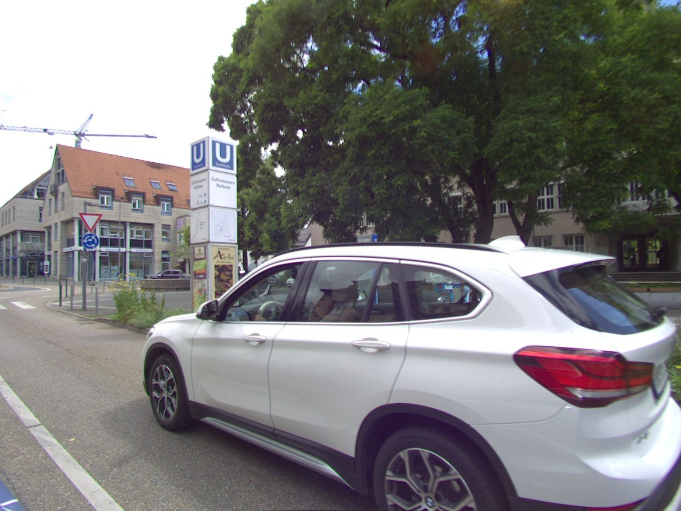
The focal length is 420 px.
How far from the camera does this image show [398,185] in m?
12.3

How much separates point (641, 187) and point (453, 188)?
700cm

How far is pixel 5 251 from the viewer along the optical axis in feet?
205

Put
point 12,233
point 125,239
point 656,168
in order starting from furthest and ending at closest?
point 12,233 > point 125,239 > point 656,168

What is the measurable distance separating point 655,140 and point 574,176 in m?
1.77

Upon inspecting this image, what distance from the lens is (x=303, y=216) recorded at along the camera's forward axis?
1429 cm

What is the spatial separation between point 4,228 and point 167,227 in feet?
94.2

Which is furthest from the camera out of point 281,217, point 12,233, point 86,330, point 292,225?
point 12,233

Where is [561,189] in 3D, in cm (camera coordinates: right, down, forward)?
(592, -174, 1190)

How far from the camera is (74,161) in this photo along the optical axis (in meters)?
50.7

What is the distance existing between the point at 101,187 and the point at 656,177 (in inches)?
2135

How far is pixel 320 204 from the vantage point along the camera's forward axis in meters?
14.0

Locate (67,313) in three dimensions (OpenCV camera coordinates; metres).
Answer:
(-9.81, 2.02, 14.61)

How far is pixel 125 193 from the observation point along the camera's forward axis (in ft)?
170

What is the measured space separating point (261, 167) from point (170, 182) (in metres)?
43.4

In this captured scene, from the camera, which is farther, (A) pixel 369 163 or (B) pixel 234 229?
(A) pixel 369 163

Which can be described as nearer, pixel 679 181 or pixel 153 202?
pixel 679 181

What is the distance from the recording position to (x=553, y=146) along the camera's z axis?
1108 cm

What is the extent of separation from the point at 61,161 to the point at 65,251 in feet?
35.1

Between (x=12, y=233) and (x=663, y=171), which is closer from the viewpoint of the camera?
(x=663, y=171)

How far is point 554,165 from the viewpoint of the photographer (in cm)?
1117

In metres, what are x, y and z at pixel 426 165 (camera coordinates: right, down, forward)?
(2.67, -2.74, 13.57)

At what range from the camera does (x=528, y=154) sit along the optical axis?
1116 cm
